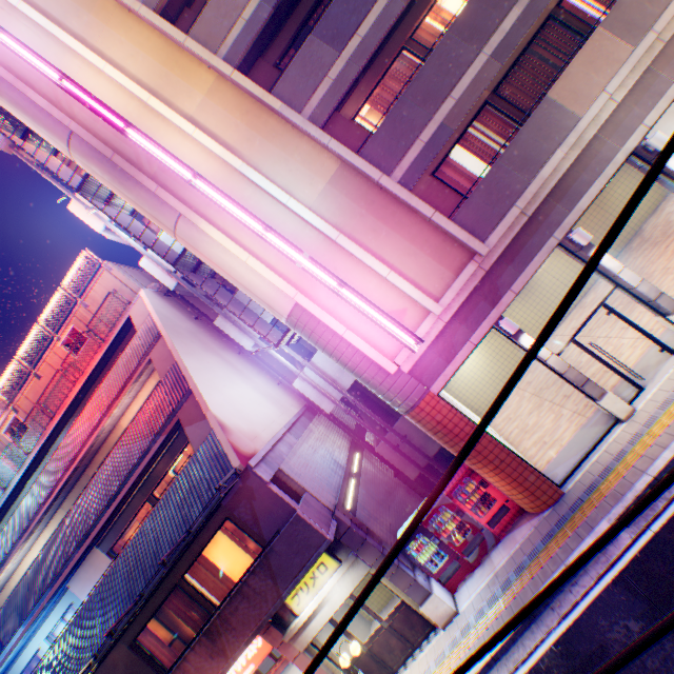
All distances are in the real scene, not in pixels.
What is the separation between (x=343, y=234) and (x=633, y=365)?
30.9ft

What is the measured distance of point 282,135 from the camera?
9812mm

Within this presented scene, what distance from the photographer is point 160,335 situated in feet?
46.0

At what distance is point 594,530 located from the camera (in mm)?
7664

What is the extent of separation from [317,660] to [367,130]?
12.4m

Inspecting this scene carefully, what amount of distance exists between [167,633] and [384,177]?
16713 mm

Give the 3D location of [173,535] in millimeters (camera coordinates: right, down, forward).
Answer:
(-4852, 5881, 9984)

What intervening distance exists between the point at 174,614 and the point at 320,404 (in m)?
8.95

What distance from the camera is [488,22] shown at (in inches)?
350

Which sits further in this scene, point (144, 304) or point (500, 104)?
point (144, 304)

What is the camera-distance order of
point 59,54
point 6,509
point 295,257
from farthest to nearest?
point 6,509, point 59,54, point 295,257

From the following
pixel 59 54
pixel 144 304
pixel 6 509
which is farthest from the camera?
pixel 6 509

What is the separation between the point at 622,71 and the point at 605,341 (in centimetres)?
806

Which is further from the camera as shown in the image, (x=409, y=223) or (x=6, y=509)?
(x=6, y=509)

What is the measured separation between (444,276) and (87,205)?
54.1 ft

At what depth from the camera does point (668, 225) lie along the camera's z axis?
13.4m

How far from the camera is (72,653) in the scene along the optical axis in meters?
10.8

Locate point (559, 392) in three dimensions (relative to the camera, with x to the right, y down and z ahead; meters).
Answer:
(8.16, 2.03, 12.35)

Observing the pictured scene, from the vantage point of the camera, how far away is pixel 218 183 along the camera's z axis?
33.1ft

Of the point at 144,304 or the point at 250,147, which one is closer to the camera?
the point at 250,147

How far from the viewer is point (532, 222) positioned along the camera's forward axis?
9.07 metres

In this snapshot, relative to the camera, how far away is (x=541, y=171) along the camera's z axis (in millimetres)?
8820

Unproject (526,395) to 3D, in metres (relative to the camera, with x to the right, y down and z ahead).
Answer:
(8.02, 2.48, 14.30)
